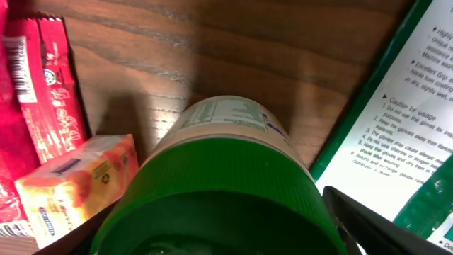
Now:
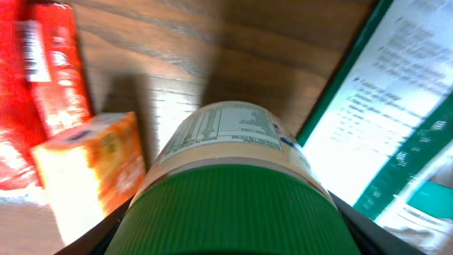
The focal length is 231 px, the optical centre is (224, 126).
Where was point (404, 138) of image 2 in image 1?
[440, 162]
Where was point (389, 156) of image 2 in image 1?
[423, 183]
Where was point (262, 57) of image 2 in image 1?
[276, 72]
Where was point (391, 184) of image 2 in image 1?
[424, 213]
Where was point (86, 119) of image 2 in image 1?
[80, 143]
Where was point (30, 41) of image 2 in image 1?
[20, 59]
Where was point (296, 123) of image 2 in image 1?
[314, 145]
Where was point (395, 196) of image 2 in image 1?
[434, 230]
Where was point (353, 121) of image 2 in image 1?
[380, 144]
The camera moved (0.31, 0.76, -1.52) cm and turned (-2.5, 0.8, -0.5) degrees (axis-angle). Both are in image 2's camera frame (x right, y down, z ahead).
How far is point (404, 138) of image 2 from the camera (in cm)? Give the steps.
Same point in image 1: (440, 162)
Lens distortion: small
Without the rotation = (440, 162) rotated by (2.5, -0.8, 0.5) degrees = (433, 153)
Parallax in x = 433 - 404 = 29 px
Pixels from centre = 433 - 224 = 209 px
Depth = (focal length · move right - pixels from centre · move ahead) / parallax = (231 · 0.31 - 209 · (-1.52)) / 29 = (71.61 - (-317.68)) / 29 = 389.29 / 29 = 13.4 cm
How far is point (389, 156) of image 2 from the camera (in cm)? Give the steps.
Same point in image 1: (423, 183)
Lens distortion: small
Without the rotation = (423, 183) rotated by (2.5, -0.8, 0.5) degrees = (415, 173)
Parallax in x = 415 - 389 = 26 px
Pixels from centre = 415 - 224 = 191 px
Depth = (focal length · move right - pixels from centre · move ahead) / parallax = (231 · 0.31 - 191 · (-1.52)) / 26 = (71.61 - (-290.32)) / 26 = 361.93 / 26 = 13.9 cm
